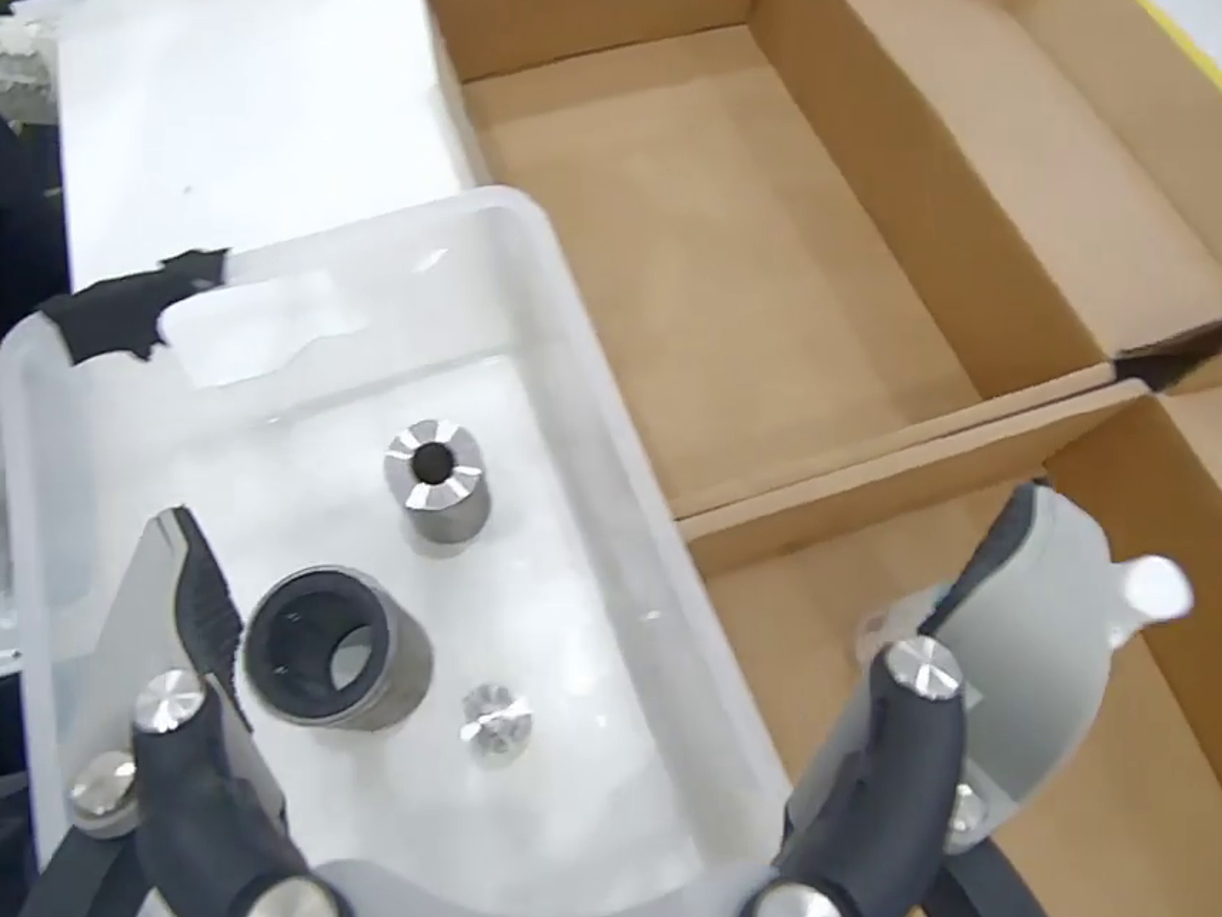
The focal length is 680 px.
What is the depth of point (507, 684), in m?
0.284
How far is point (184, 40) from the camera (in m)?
0.427
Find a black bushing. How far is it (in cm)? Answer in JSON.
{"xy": [339, 647], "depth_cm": 28.6}
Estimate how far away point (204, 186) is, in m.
0.381
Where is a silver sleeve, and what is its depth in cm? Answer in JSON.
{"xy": [438, 483], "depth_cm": 27.7}
